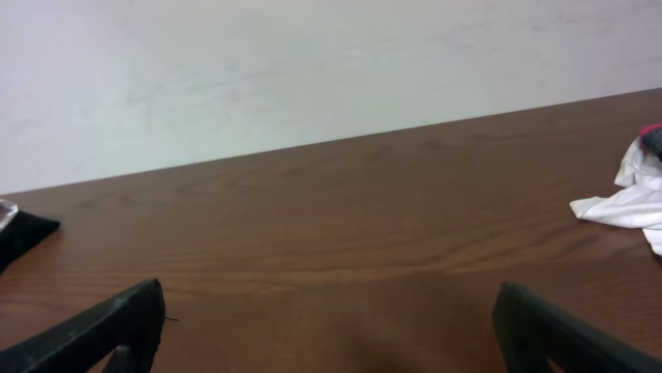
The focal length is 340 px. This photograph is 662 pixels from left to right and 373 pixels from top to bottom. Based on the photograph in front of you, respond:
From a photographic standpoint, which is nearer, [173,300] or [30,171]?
[173,300]

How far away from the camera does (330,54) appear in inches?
21.26

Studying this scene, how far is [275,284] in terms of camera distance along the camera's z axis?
0.339 meters

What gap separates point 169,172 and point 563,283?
636 millimetres

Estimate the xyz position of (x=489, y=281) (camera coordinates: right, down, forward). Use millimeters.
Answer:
(141, 84, 290)

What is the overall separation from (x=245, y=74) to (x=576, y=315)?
0.538 meters

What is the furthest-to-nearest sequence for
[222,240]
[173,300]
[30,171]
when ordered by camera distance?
[30,171] → [222,240] → [173,300]

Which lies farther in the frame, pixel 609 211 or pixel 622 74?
pixel 622 74

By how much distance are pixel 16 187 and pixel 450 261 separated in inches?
35.72

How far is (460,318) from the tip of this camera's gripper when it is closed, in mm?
213

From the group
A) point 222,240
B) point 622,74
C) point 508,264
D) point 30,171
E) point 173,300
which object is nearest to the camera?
point 508,264

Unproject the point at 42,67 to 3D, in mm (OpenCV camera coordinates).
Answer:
(-505, -207, 589)

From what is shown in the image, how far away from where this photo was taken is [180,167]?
0.660 metres

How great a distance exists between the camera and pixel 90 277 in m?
0.410

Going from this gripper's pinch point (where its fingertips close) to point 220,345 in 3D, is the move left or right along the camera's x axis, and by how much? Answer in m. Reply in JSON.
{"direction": "left", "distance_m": 0.093}

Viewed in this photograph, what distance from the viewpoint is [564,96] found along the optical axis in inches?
21.33

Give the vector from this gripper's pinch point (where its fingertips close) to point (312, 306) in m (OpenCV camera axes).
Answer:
(-0.014, 0.076, 0.212)

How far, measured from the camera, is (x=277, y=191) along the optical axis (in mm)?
500

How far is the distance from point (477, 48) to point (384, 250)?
0.368 m

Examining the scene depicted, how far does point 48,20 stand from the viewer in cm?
54.9

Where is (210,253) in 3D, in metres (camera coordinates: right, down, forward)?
(-0.142, 0.082, 0.405)

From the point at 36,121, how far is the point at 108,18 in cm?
27.5

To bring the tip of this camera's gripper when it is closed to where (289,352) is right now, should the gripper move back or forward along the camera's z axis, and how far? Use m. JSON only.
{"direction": "forward", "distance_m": 0.175}

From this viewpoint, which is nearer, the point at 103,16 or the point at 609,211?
the point at 609,211

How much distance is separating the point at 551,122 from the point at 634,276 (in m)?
0.312

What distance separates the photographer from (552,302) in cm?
26.1

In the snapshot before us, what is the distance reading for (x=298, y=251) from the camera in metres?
0.376
